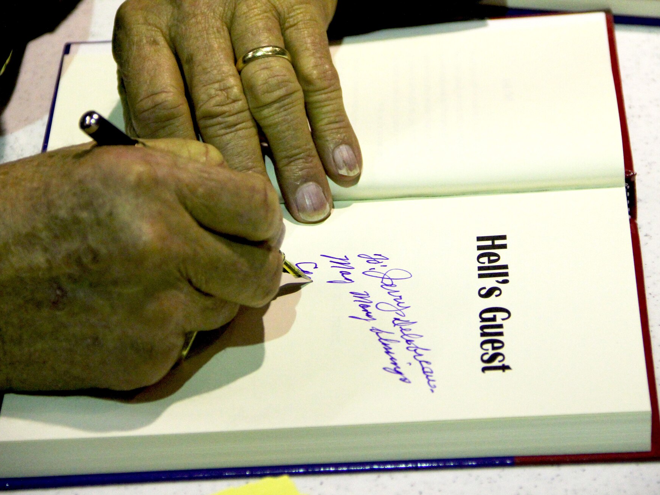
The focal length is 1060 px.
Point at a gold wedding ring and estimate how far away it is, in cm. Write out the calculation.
Location: (261, 55)
Edges: (236, 63), (284, 49)
Size in the image = √((284 − 236)² + (63 − 49)²) = 50 px
Physical size ≈ 2.0 cm
Distance from the camera = focal length × physical size ÷ size in the image = 1060 × 2.0 ÷ 50 = 42.4 cm
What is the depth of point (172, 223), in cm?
35.8
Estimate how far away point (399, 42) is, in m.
0.458
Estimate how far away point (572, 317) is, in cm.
37.9
